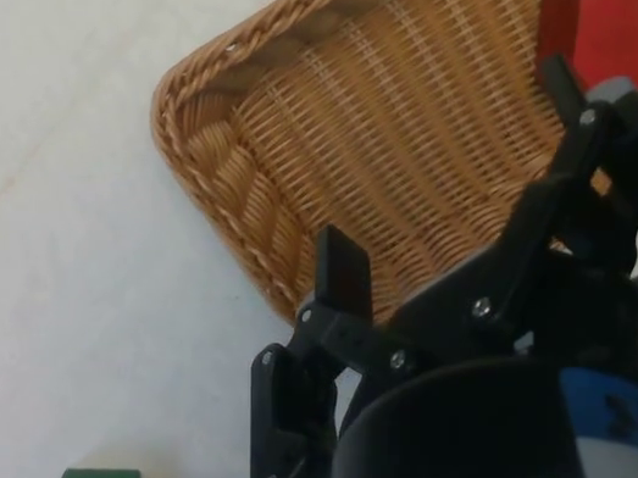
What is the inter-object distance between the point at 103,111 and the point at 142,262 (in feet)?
0.302

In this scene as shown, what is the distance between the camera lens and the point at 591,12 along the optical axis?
1.171 feet

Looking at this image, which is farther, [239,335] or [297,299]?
[239,335]

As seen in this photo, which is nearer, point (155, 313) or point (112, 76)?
point (112, 76)

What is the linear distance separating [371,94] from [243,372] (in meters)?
0.195

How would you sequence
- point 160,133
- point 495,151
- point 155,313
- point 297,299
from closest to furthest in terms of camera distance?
point 160,133, point 297,299, point 495,151, point 155,313

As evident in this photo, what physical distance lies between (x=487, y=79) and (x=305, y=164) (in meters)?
0.112

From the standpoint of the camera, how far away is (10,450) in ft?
1.603

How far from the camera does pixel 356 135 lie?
0.422 metres

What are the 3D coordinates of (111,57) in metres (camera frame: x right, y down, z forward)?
(-0.114, -0.100, 0.416)

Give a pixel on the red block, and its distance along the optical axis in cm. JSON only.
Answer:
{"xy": [608, 32], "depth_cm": 35.9}

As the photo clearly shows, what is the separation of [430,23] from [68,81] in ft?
0.660

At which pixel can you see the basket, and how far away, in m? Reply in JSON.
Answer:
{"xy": [211, 151], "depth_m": 0.391}

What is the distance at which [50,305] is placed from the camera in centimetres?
45.9

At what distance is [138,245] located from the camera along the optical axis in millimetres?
450

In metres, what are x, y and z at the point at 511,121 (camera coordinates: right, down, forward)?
(0.110, -0.067, 0.425)

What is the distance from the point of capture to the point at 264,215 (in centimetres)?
40.8

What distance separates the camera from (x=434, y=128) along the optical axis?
1.390 feet

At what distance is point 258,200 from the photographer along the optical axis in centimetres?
40.9
